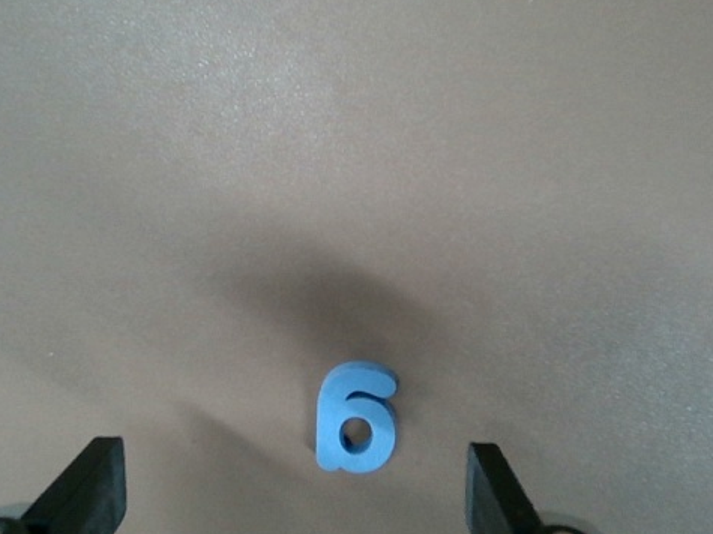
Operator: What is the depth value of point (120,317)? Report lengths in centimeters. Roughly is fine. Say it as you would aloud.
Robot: eighteen centimetres
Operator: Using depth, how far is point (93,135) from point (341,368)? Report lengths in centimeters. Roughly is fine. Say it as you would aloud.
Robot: ten centimetres
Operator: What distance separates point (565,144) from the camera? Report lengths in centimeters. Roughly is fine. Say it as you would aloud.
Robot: seventeen centimetres
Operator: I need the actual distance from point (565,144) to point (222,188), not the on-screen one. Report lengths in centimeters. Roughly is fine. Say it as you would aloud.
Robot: ten centimetres
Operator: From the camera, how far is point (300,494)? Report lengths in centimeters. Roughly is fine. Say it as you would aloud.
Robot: nineteen centimetres
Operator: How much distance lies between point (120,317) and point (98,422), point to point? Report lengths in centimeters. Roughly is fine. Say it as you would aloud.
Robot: four centimetres
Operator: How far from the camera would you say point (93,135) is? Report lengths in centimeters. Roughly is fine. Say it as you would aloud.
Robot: seventeen centimetres
